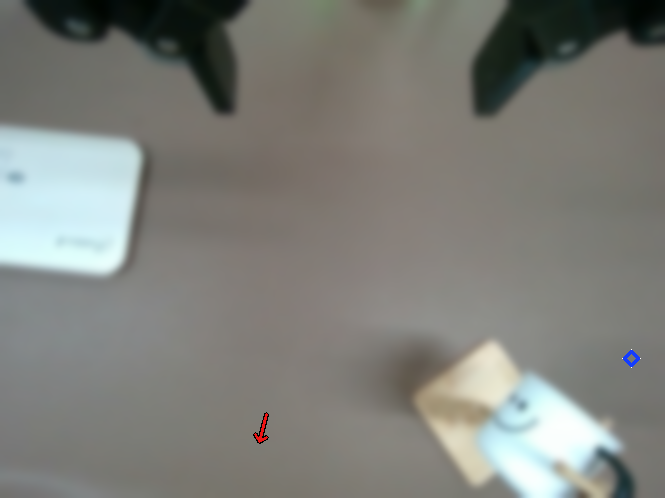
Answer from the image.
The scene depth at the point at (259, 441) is 23.9 in.
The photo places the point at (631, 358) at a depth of 25.1 in.
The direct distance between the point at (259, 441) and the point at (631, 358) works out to 23.7 in.
